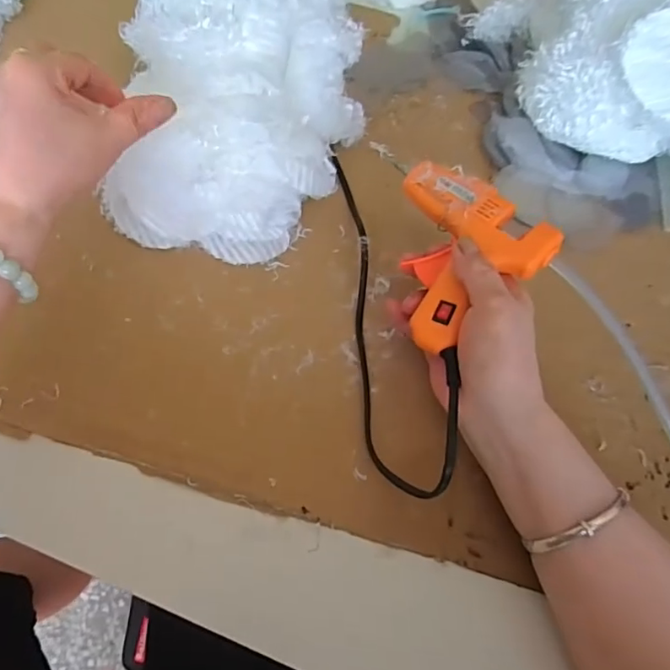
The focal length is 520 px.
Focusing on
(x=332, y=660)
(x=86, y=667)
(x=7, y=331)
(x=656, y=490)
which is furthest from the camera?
(x=86, y=667)

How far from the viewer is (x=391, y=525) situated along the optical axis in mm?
333

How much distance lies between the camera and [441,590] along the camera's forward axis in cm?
44.2

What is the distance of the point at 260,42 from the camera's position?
0.411 meters

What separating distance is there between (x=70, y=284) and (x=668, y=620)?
404mm

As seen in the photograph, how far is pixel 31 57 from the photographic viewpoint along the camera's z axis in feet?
0.853

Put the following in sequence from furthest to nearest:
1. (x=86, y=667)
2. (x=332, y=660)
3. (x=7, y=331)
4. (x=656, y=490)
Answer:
(x=86, y=667)
(x=332, y=660)
(x=656, y=490)
(x=7, y=331)

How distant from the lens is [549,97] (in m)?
0.503

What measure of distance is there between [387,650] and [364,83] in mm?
527

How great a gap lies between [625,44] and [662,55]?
1.24 inches

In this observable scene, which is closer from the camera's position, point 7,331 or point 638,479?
point 7,331

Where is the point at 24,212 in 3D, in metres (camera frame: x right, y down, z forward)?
(-0.161, -0.063, 0.252)

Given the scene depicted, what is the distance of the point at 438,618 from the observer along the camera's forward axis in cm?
43.7

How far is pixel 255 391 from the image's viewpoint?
35.6cm

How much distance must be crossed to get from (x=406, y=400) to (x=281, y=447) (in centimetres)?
9.2

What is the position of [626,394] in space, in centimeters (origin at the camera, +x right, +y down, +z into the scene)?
(20.6, 4.3, 40.9)

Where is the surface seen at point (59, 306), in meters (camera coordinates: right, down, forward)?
(-0.198, -0.020, 0.352)

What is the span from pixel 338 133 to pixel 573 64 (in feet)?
0.707

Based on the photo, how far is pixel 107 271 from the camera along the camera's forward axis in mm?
379

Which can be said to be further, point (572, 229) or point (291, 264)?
point (572, 229)

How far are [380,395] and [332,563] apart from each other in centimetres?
19.2

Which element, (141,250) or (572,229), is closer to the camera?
(141,250)

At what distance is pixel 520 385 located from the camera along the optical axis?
1.029ft
